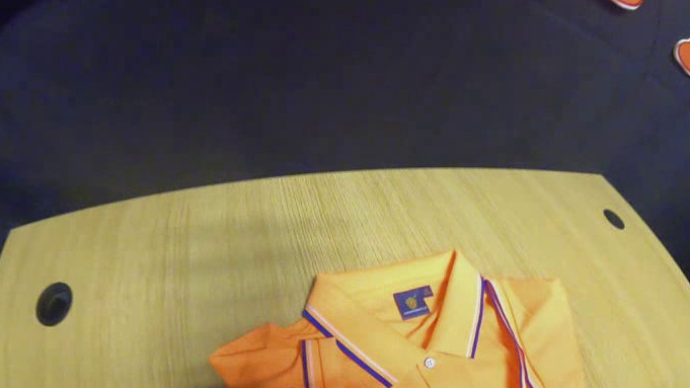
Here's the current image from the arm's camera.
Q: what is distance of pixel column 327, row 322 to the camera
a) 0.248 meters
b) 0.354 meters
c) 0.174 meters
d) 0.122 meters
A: a) 0.248 meters
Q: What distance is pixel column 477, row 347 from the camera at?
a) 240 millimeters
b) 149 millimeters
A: a) 240 millimeters
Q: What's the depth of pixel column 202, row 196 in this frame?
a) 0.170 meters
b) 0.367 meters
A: b) 0.367 meters
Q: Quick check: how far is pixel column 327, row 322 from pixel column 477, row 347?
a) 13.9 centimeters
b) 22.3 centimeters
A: a) 13.9 centimeters
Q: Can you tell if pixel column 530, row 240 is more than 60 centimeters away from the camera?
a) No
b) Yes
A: a) No
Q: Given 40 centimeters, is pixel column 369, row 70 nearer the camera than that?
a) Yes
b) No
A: a) Yes
